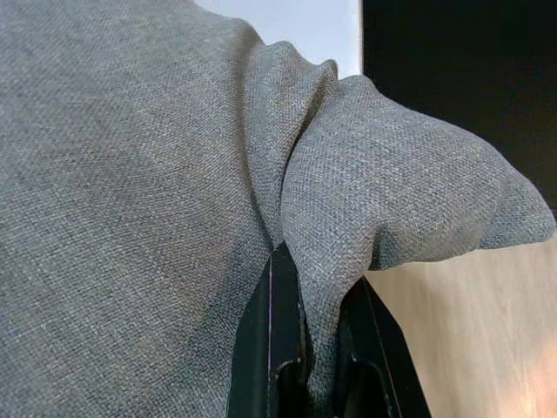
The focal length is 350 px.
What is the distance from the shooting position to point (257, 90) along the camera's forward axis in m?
0.125

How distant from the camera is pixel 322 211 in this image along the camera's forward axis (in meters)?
0.080

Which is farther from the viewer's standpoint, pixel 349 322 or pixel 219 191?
pixel 219 191

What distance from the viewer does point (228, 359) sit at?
0.090 meters

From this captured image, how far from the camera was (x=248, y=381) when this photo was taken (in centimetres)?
6.4

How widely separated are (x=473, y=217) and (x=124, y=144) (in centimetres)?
9.5

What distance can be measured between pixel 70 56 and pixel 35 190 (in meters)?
0.049

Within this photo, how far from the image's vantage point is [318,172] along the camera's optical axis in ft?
0.287

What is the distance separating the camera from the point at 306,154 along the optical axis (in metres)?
0.097

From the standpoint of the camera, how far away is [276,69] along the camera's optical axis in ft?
0.409

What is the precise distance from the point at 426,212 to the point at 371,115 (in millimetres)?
34

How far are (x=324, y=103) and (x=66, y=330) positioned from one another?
9.7 cm

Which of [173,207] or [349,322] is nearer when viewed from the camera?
[349,322]

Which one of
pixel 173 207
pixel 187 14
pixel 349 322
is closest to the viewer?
pixel 349 322

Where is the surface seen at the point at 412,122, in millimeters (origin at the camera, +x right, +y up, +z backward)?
(36, 22, -96)

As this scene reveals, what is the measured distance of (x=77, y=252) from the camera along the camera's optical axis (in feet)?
0.263

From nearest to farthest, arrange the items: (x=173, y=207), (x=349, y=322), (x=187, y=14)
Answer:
(x=349, y=322), (x=173, y=207), (x=187, y=14)

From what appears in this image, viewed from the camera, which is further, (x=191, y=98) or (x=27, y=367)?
(x=191, y=98)

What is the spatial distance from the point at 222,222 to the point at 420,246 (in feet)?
0.181

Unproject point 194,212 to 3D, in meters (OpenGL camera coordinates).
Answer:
(-0.024, -0.002, -0.101)

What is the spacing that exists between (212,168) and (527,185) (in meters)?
0.091

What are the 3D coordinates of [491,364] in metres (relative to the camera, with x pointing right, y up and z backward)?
(0.382, -0.287, -0.631)

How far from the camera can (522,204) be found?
0.095 meters
